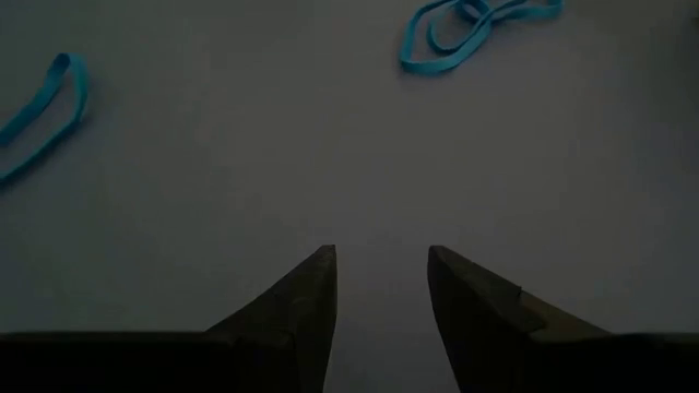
The surface at (481, 334) and the surface at (357, 308): which of them is farther from the lens?
[1] the surface at (481, 334)
[2] the surface at (357, 308)
2
Estimate how far from the lens the surface at (600, 186) is.
[1] 99 millimetres
[2] 166 millimetres
2
Can you tell me which is farther away, the surface at (338, 70) or the surface at (34, 316)?
[1] the surface at (34, 316)
[2] the surface at (338, 70)
2
